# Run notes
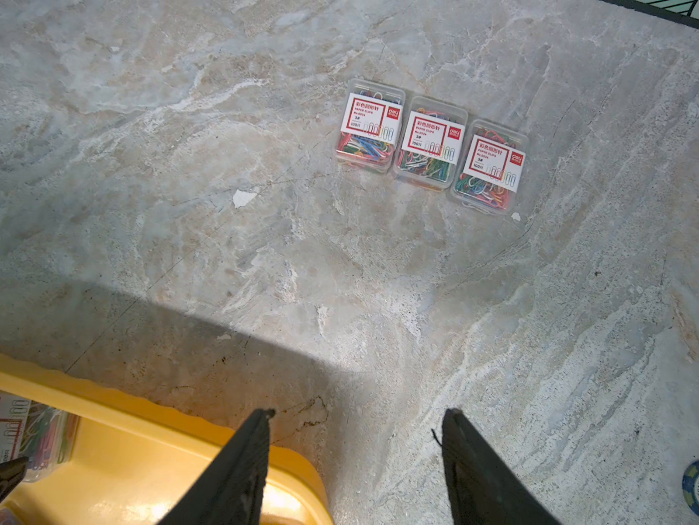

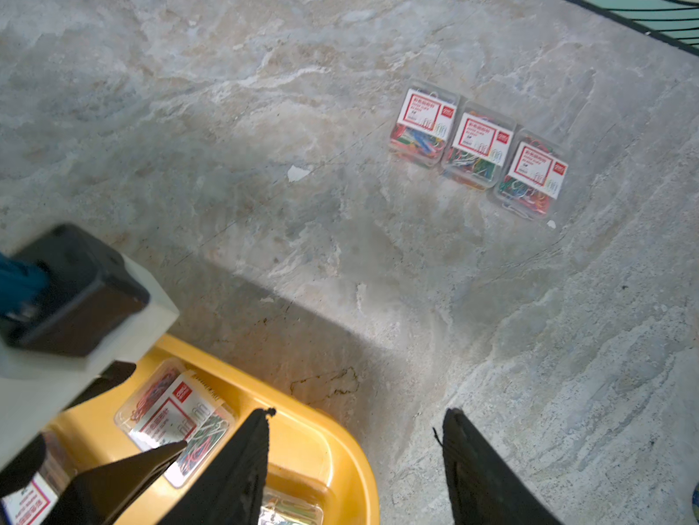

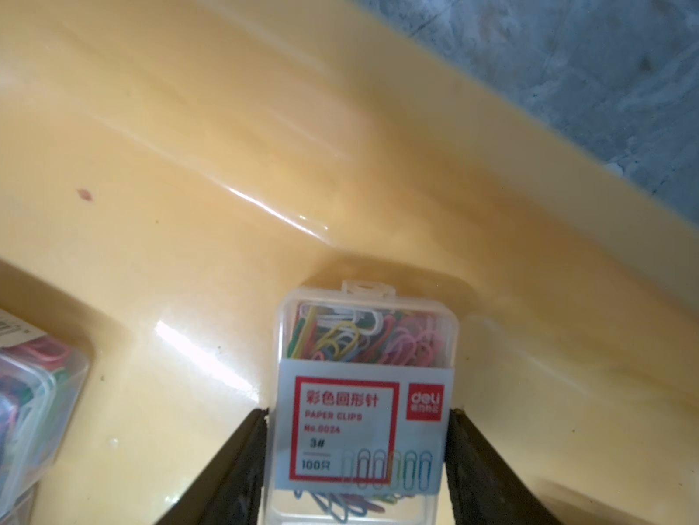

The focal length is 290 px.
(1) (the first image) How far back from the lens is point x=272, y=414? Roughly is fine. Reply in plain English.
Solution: I'd say 23 cm.
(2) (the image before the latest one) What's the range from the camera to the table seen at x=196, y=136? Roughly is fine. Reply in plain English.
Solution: About 28 cm from the camera.
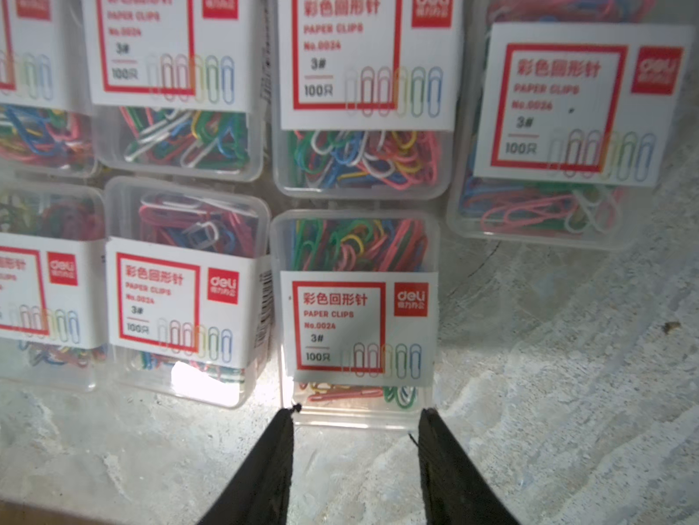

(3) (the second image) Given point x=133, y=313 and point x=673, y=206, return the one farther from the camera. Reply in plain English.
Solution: point x=673, y=206
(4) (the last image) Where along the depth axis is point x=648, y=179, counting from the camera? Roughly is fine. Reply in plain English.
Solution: The camera is 8 cm from point x=648, y=179.
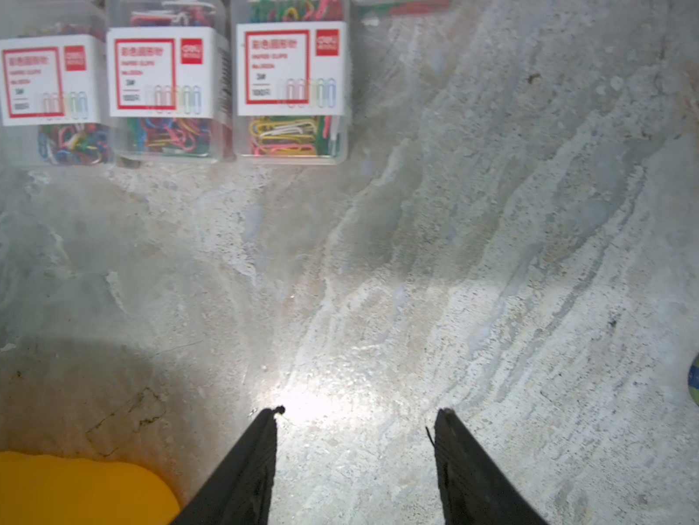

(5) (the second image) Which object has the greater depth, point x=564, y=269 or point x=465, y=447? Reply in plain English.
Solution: Probably point x=564, y=269.
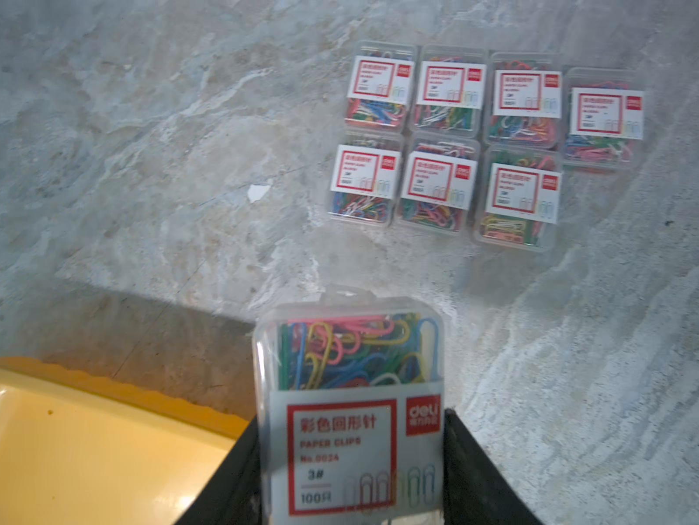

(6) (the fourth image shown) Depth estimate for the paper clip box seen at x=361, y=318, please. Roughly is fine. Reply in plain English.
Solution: I'd estimate 9 cm.
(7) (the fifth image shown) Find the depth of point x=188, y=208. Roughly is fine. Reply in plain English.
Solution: Roughly 16 cm.
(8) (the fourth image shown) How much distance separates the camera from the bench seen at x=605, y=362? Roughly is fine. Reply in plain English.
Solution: Around 11 cm.
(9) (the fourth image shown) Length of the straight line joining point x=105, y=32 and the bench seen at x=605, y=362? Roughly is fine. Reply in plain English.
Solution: My estimate is 19 cm.
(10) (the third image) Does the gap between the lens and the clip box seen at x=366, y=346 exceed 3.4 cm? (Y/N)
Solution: Y.
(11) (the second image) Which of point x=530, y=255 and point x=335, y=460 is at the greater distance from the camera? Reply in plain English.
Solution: Point x=530, y=255, it's more distant.
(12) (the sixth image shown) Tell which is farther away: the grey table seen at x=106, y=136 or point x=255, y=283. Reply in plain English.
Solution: My answer is the grey table seen at x=106, y=136.
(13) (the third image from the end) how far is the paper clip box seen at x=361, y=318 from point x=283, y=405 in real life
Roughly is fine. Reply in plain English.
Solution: About 6 cm, straight-line.
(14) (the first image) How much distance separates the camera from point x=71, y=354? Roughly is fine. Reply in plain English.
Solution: I'd say 23 cm.
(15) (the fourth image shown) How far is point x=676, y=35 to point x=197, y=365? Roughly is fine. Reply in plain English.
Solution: Just about 16 cm.
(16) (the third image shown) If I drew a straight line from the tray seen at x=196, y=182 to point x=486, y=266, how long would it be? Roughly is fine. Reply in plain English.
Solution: Approximately 10 cm.
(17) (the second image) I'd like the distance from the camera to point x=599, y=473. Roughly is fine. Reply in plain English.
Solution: About 25 cm from the camera.
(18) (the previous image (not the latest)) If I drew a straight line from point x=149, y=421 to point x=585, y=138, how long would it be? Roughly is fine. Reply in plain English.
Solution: I get 28 cm.
